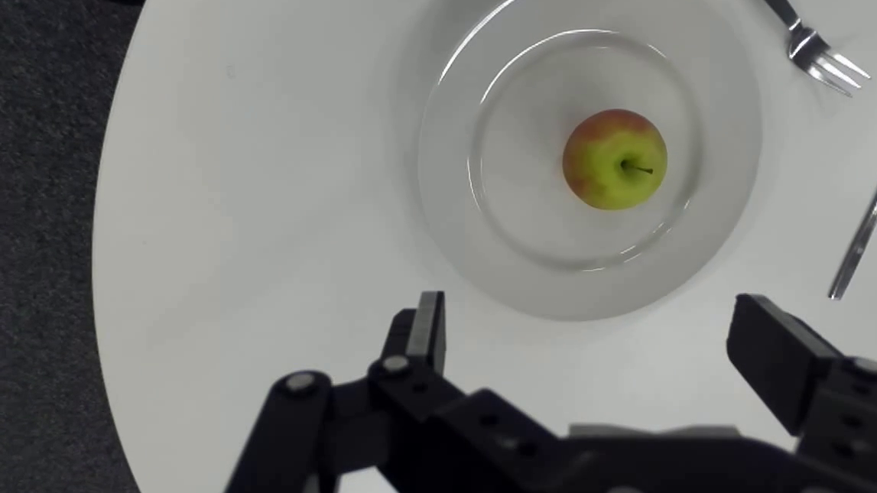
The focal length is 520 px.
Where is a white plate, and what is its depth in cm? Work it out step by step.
Position in the image: (459, 163)
Edge pixels: (418, 146), (761, 146)
Apparent size = 761 - 418 = 343 px
True size: about 25.4 cm
Depth = focal length * true size / apparent size = 520 * 25.4 / 343 = 38.5 cm
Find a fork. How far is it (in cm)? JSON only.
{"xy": [810, 44], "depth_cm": 39.1}
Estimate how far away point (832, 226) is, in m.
0.448
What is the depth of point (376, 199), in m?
0.397
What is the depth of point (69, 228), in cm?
110.2
